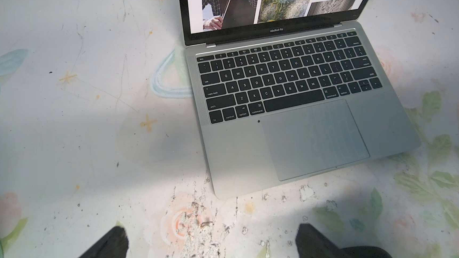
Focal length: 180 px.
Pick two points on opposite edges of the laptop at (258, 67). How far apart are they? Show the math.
True size ≈ 31.2 cm
Edges: (190, 77), (374, 50)
Size in the image = √((374 - 190)² + (77 - 50)²) = 186 px
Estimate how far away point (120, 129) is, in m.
0.25
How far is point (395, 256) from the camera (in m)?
0.23
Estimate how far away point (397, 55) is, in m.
0.31
